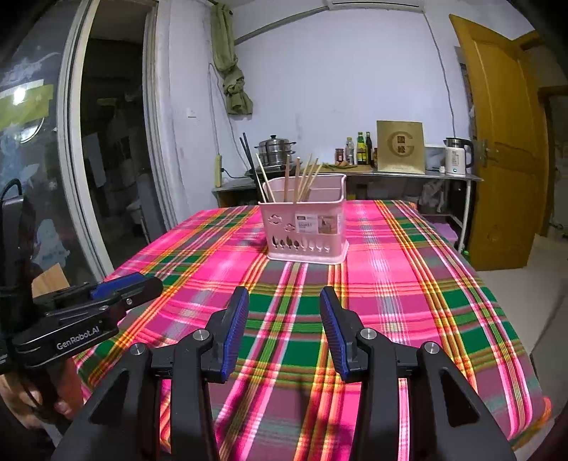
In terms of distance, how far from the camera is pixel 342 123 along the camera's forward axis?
4.812 ft

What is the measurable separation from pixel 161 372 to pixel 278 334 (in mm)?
194

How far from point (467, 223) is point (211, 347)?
161.1 cm

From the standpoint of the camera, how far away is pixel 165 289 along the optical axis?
1.139ft

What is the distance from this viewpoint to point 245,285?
341mm

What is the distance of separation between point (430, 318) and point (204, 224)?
2.125 ft

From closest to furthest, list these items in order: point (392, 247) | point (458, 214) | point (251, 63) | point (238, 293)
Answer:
point (238, 293)
point (392, 247)
point (458, 214)
point (251, 63)

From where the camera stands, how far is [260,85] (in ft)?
4.96

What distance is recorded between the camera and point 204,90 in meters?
1.25

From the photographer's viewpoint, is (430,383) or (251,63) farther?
(251,63)

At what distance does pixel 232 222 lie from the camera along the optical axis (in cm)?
65.1

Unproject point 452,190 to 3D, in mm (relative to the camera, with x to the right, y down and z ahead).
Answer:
(1247, -346, 1219)

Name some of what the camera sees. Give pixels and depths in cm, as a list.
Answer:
- basket (305, 227): 36.0 cm

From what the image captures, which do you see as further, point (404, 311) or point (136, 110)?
point (136, 110)

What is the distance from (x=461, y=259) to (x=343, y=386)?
0.32 meters

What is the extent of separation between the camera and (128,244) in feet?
7.97

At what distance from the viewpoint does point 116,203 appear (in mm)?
2375

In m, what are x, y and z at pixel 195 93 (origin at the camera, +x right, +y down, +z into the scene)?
(-0.603, -1.000, 1.175)
